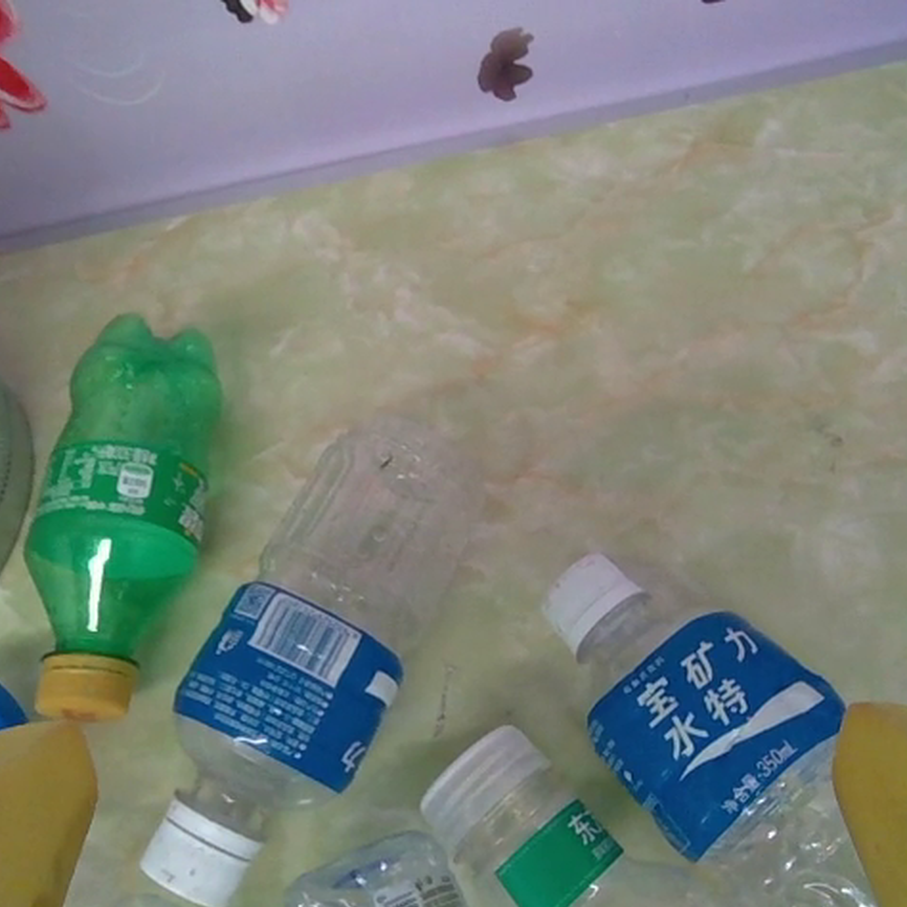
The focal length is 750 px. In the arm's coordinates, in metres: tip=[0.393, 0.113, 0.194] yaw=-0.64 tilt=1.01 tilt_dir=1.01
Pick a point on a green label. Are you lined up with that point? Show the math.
Green label: at (557, 862)
Spot straight below the gripper: (526, 850)
Offset right in the picture ≈ 0.009 m
Offset up in the picture ≈ -0.003 m
Picture right, in the arm's axes = (cos(yaw), sin(yaw)) = (cos(-0.64), sin(-0.64)) = (0.802, -0.597)
Picture up, in the arm's axes = (-sin(yaw), cos(yaw)) = (0.597, 0.802)
Move = offset right × picture right + offset up × picture up = 0.009 × (0.802, -0.597) + (-0.003) × (0.597, 0.802) = (0.005, -0.008) m
Target = tip + move = (0.393, 0.113) + (0.005, -0.008) = (0.398, 0.105) m
Distance to move = √(0.005² + (-0.008)²) = 0.009 m
Lined up (within 0.02 m)? 0.009 < 0.02, so yes
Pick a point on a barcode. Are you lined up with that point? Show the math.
Barcode: at (289, 628)
Spot straight below the gripper: (526, 850)
Offset right in the picture ≈ -0.066 m
Offset up in the picture ≈ 0.060 m
Picture right, in the arm's axes = (cos(yaw), sin(yaw)) = (cos(-0.64), sin(-0.64)) = (0.802, -0.597)
Picture up, in the arm's axes = (-sin(yaw), cos(yaw)) = (0.597, 0.802)
Move = offset right × picture right + offset up × picture up = -0.066 × (0.802, -0.597) + 0.060 × (0.597, 0.802) = (-0.017, 0.088) m
Target = tip + move = (0.393, 0.113) + (-0.017, 0.088) = (0.376, 0.201) m
Distance to move = √((-0.017)² + 0.088²) = 0.090 m
Lined up (within 0.02 m)? 0.090 ≥ 0.02, so no
